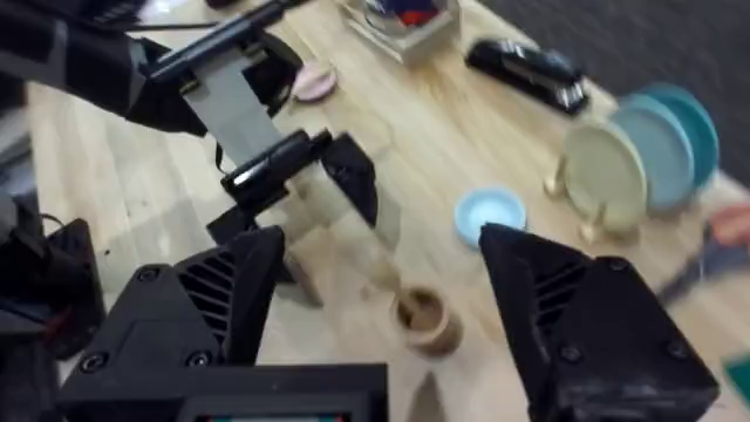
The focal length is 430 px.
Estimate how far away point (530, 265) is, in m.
0.152
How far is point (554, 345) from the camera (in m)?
0.117
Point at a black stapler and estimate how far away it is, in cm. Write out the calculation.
Location: (534, 69)
Endpoints: (478, 41), (588, 96)
Size in pixels = sqrt((588 - 478)**2 + (96 - 41)**2) = 123 px
Actual size ~ 16.0 cm
Distance from the camera = focal length * actual size / size in pixels = 430 * 16.0 / 123 = 55.9 cm
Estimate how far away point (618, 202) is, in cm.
40.1
